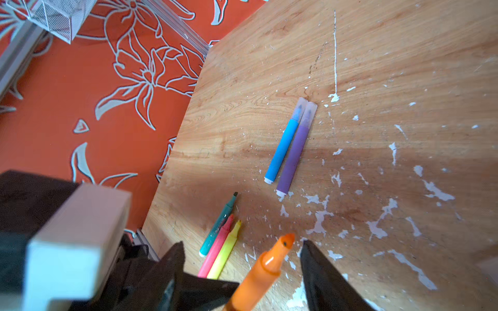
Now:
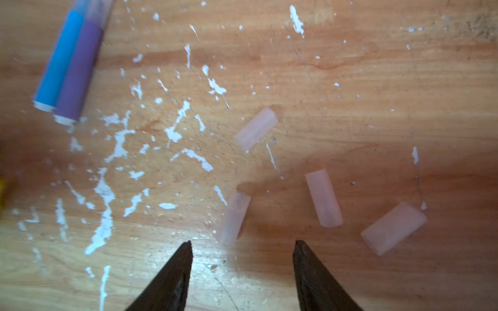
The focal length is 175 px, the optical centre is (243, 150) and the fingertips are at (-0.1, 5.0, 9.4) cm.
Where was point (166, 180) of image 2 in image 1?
[369, 275]
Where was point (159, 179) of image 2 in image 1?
[359, 270]
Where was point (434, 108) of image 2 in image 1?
out of view
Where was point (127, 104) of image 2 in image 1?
[327, 189]
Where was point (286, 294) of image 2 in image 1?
out of view
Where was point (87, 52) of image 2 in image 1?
[299, 147]
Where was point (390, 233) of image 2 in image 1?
out of view
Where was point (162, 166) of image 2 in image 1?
[363, 258]
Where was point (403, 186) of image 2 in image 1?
out of view
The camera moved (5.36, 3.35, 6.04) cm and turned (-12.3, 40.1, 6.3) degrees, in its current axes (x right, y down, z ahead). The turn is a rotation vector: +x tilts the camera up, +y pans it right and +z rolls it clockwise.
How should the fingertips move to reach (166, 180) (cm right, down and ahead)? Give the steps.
Same point in image 1: (369, 275)
Lens distortion: small
With the camera's turn undone = (369, 275) rotated by (12.3, -40.1, -6.3) degrees = (233, 203)
Shift in x = 233 − 166 = 67 px
Pixels from centre = 233 − 243 = -10 px
Depth = (focal length × move right − pixels from centre × move ahead) / shift = (175 × 5.36 − (-10) × 6.04) / 67 = (938 − (-60.4)) / 67 = 998.4 / 67 = 14.9 cm
Right of the camera ≈ -6.5 cm
Down from the camera ≈ 2.4 cm
From the fingertips = (right, down, depth) − fingertips = (-6.5, 2.4, 14.9) − (-0.1, 5.0, 9.4) = (-6.4, -2.6, 5.5) cm
If I closed now, would that point be between the fingertips? no
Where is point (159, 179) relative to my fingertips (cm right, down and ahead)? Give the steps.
Same point in image 1: (359, 270)
Lens distortion: small
With the camera's turn undone = (359, 270) rotated by (12.3, -40.1, -6.3) degrees = (226, 202)
Shift in x = 226 − 159 = 67 px
Pixels from centre = 226 − 243 = -17 px
Depth = (focal length × move right − pixels from centre × move ahead) / shift = (175 × 5.36 − (-17) × 6.04) / 67 = (938 − (-102.68)) / 67 = 1040.68 / 67 = 15.5 cm
Right of the camera ≈ -7.5 cm
Down from the camera ≈ 2.4 cm
From the fingertips = (right, down, depth) − fingertips = (-7.5, 2.4, 15.5) − (-0.1, 5.0, 9.4) = (-7.4, -2.6, 6.1) cm
If I closed now, would that point be between the fingertips? no
